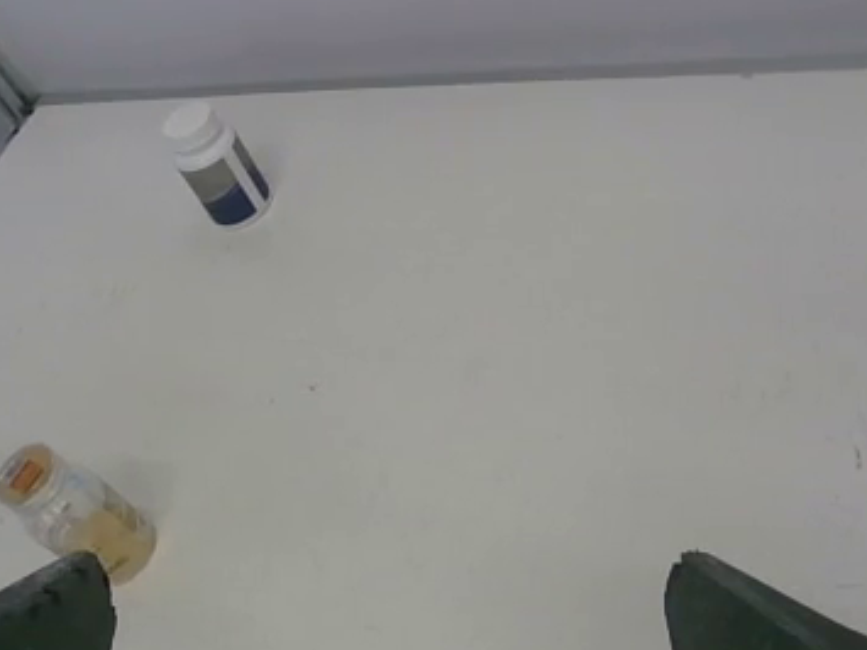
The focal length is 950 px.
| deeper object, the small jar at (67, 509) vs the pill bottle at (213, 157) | The pill bottle |
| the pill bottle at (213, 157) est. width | 5 cm |
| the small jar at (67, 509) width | 5 cm |
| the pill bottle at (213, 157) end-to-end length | 9 cm |
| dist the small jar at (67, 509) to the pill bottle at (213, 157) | 30 cm |
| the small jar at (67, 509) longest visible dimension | 10 cm |
